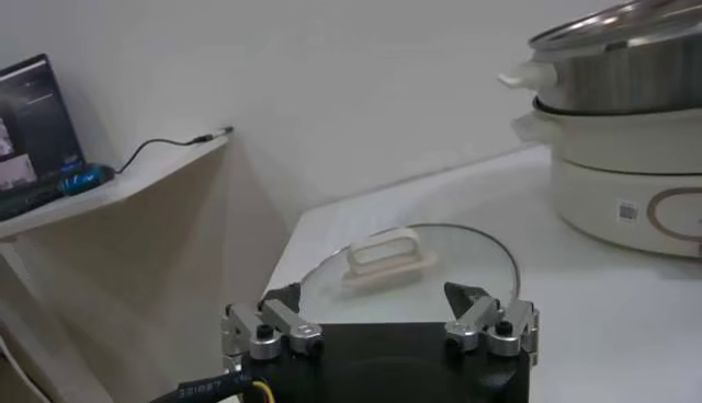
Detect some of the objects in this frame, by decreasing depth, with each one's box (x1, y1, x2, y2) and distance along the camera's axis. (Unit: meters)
black laptop: [0, 55, 84, 220], 0.743 m
blue and black device: [58, 163, 115, 196], 0.540 m
glass pot lid: [299, 223, 520, 323], 0.465 m
white electric steamer pot: [500, 0, 702, 257], 0.310 m

